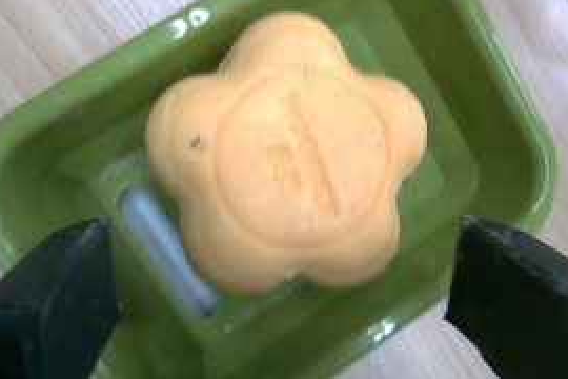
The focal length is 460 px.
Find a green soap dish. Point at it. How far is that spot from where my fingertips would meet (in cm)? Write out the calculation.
Where the fingertips would meet: at (294, 258), depth: about 11.2 cm
Green soap dish: at (510, 114), depth: about 11.2 cm
Forward = object depth - fingertip depth = 11.2 - 11.2 = 0.0 cm
Right of the fingertips: about 5.3 cm
Down from the fingertips: about -3.5 cm
Distance = sqrt(forward^2 + right^2 + down^2) = sqrt(0.0^2 + 5.3^2 + (-3.5)^2) = 6.4 cm
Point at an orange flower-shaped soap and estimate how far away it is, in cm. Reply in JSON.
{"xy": [287, 154], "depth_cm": 7.9}
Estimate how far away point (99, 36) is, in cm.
13.3
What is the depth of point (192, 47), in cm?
10.5
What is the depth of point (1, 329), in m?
0.06
